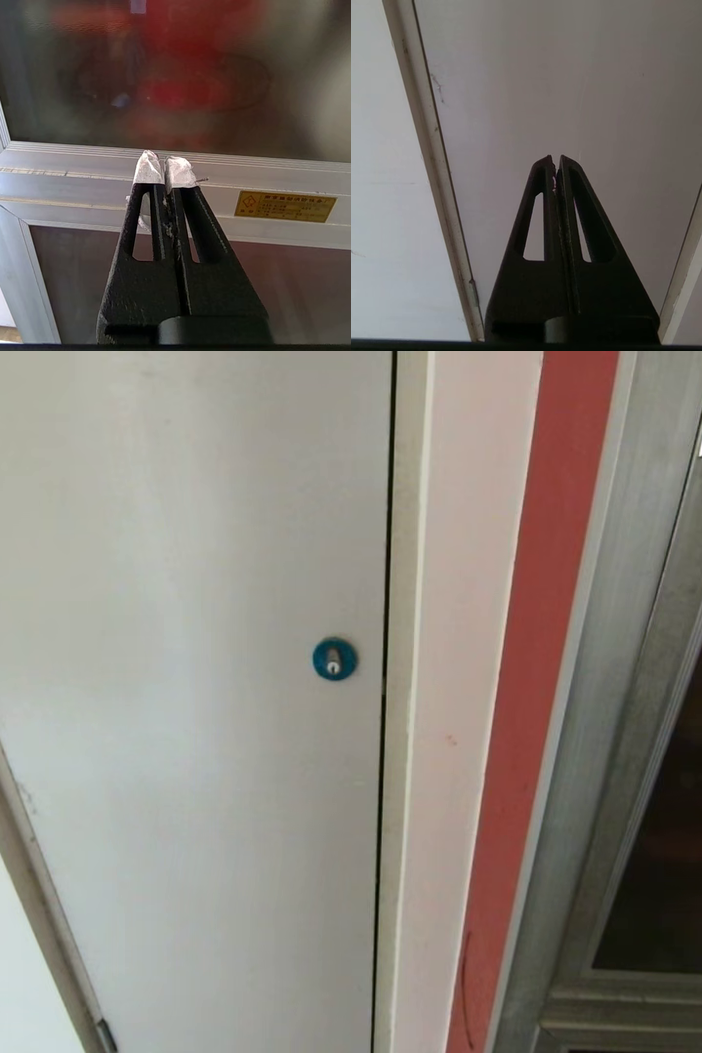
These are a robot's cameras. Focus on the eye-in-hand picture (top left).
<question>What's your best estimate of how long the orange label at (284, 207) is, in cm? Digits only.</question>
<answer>9.7</answer>
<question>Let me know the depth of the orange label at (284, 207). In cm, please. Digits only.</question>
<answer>32.0</answer>
